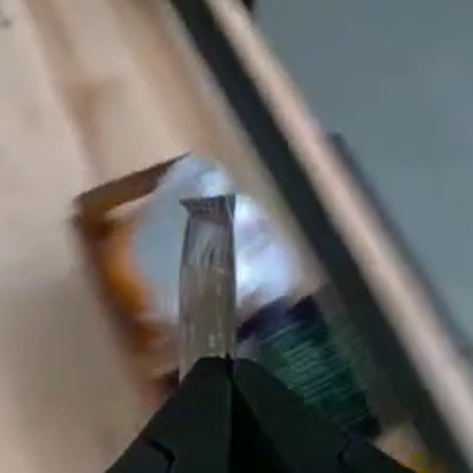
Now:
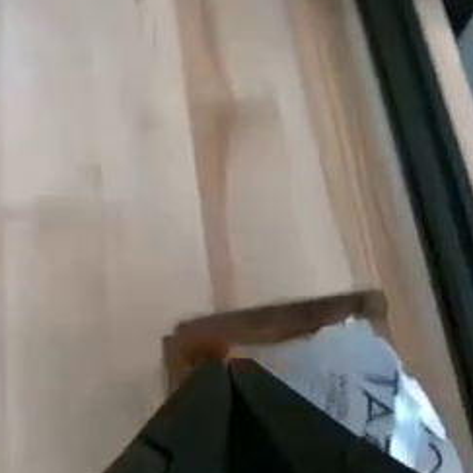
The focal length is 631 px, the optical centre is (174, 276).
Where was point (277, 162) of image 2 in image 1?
[133, 117]
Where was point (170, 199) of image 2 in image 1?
[60, 158]
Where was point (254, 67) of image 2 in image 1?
[102, 58]
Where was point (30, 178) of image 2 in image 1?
out of view
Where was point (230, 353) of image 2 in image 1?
[115, 218]
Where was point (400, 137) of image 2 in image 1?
[216, 82]
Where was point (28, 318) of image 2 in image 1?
out of view
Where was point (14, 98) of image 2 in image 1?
out of view
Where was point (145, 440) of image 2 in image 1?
on the gripper
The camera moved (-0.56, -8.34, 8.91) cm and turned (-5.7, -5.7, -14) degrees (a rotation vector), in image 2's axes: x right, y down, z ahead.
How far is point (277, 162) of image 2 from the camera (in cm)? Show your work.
In image 1: (133, 117)
Lens distortion: small
With the camera's turn undone = (133, 117) rotated by (5.7, 5.7, 14) degrees = (244, 51)
Parallax in y = 51 - 162 = -111 px
Pixels from centre = 51 - 276 = -225 px
Depth = (focal length · move down - pixels from centre · move ahead) / parallax = (631 · (-8.34) - (-225) · 8.91) / (-111) = (-5262.54 - (-2004.75)) / (-111) = -3257.79 / (-111) = 29.3 cm
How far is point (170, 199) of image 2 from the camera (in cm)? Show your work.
In image 1: (60, 158)
Lens distortion: small
With the camera's turn undone = (60, 158) rotated by (5.7, 5.7, 14) degrees = (161, 77)
Parallax in y = 77 - 199 = -122 px
Pixels from centre = 77 - 276 = -199 px
Depth = (focal length · move down - pixels from centre · move ahead) / parallax = (631 · (-8.34) - (-199) · 8.91) / (-122) = (-5262.54 - (-1773.09)) / (-122) = -3489.45 / (-122) = 28.6 cm
